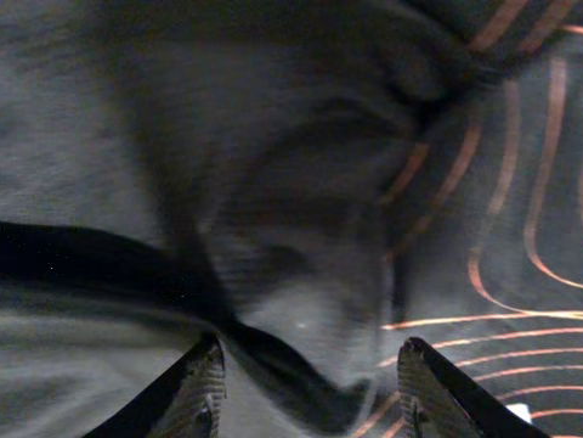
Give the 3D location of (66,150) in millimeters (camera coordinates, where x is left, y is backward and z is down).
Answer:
(51, -92, -16)

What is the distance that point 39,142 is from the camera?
9.2cm

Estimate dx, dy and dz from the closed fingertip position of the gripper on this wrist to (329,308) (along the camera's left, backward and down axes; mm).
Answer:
(-6, -6, -11)

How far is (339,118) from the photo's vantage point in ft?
0.28

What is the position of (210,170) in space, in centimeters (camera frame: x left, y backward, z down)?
(1.8, -9.0, -1.1)

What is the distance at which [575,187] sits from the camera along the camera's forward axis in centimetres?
8.6

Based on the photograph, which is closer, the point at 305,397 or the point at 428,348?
the point at 428,348

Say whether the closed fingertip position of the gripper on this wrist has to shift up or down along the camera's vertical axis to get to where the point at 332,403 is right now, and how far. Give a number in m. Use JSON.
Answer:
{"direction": "down", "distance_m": 0.020}

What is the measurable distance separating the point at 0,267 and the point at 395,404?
0.11 meters

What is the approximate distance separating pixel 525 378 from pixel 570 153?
64 mm

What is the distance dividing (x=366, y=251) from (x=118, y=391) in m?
0.09

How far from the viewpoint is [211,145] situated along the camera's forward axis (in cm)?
8.8

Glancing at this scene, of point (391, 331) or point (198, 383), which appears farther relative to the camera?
point (391, 331)

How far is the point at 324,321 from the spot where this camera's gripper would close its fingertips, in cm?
1.1

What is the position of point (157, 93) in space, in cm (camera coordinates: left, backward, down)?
(2.8, -8.5, -2.7)

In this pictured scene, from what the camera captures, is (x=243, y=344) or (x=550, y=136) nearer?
(x=550, y=136)

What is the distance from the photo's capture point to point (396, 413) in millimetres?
116

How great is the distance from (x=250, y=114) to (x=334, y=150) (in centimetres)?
2.0

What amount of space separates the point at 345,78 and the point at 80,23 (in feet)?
0.18

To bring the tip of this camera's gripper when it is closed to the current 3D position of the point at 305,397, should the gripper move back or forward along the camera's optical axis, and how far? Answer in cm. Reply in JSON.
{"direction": "forward", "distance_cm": 1.9}

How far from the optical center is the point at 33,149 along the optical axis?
0.09 m

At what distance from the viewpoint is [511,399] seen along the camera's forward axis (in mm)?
110

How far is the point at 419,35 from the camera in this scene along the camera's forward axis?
0.08m

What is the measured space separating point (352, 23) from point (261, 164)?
35 mm

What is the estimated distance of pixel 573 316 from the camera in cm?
9.7
